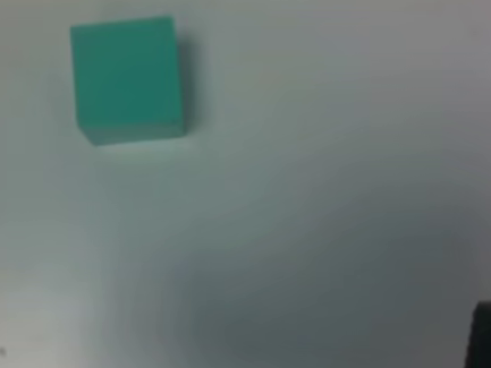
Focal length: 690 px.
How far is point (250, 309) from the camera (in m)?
0.28
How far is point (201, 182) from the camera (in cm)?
29.4
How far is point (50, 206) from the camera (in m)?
0.29
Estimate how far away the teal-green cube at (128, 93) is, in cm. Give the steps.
Real size ≈ 5.1 cm
Endpoints: (121, 20), (133, 142)
Size in the image = √((133 − 121)² + (142 − 20)²) = 123 px
Distance from the camera = focal length × real size ÷ size in the image = 690 × 5.1 ÷ 123 = 28.6 cm
